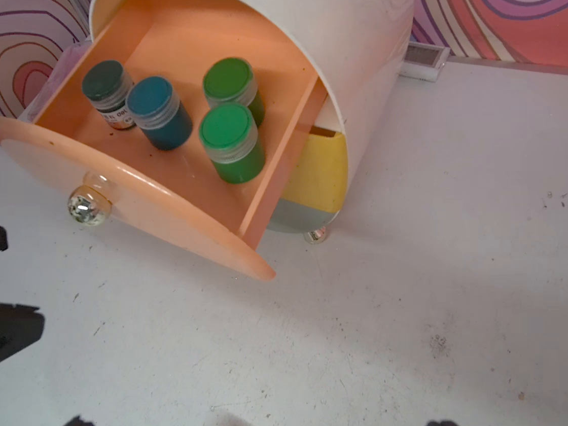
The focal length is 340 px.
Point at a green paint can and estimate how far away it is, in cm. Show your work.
Location: (227, 128)
Endpoints: (205, 152), (258, 134)
Size in pixels = sqrt((258 - 205)**2 + (152 - 134)**2) = 56 px
Physical size ~ 3.3 cm
Depth = focal length * physical size / size in pixels = 340 * 3.3 / 56 = 20.0 cm
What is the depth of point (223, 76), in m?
0.22
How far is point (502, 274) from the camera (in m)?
0.34
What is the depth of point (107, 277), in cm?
42.4
